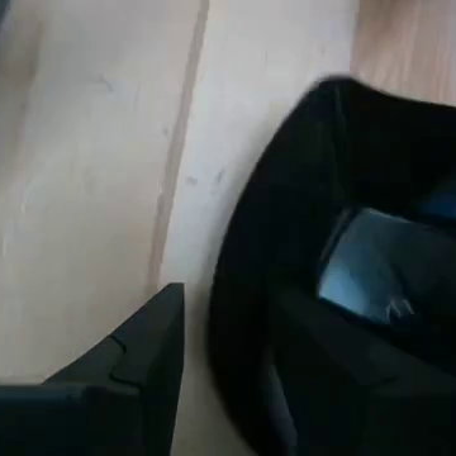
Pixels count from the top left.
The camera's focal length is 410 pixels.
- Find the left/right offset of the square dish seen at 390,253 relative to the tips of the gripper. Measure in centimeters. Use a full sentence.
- The left/right gap between the gripper fingers and the square dish seen at 390,253 measures 4 cm right.
